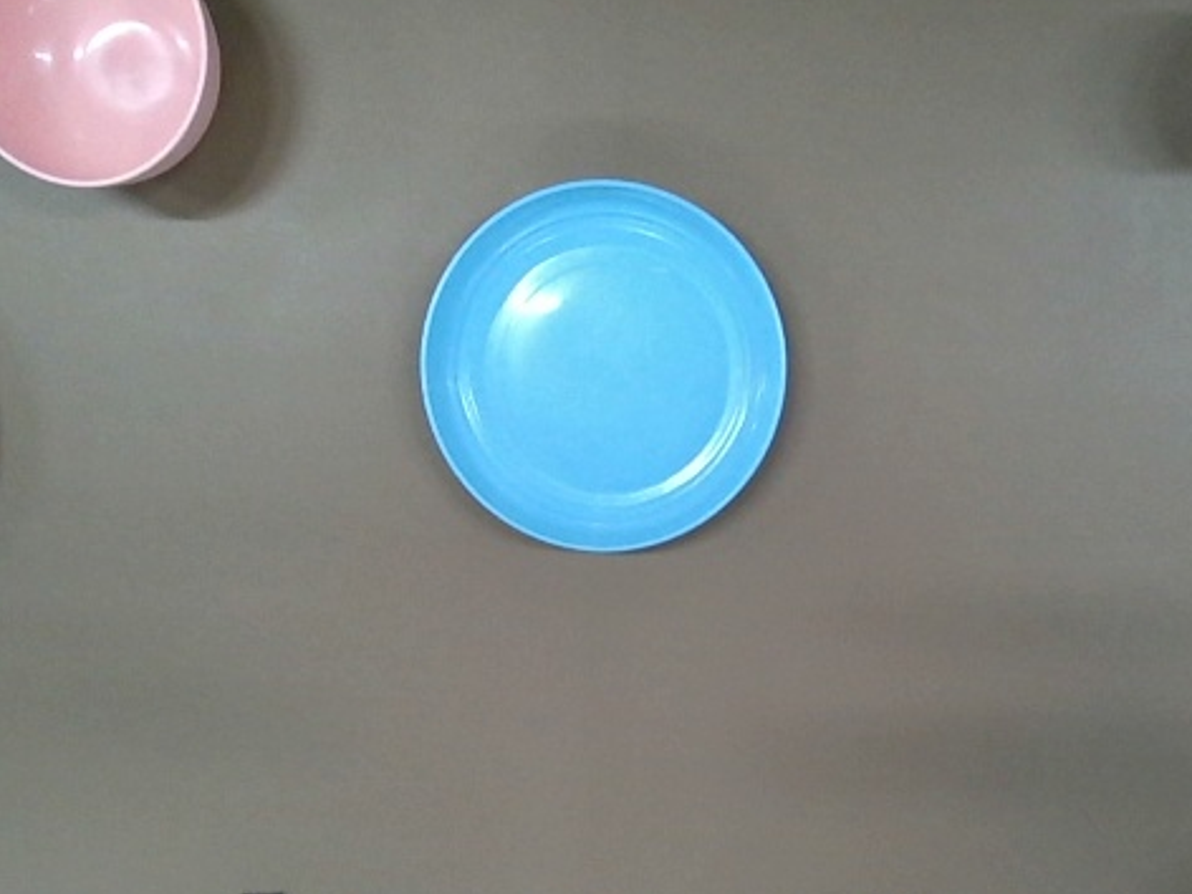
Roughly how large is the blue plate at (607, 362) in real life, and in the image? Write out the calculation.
Actual size ≈ 20.2 cm
Edge pixels: (604, 180), (604, 551)
Size in pixels = 551 - 180 = 371 px
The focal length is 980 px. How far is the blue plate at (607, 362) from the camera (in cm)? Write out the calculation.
Distance = focal length * actual size / size in pixels = 980 * 20.2 / 371 = 53.4 cm
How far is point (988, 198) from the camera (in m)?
0.527
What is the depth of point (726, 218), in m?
0.535
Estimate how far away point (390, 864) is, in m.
0.617
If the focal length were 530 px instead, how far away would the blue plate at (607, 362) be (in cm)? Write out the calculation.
Distance = focal length * actual size / size in pixels = 530 * 20.2 / 371 = 28.9 cm
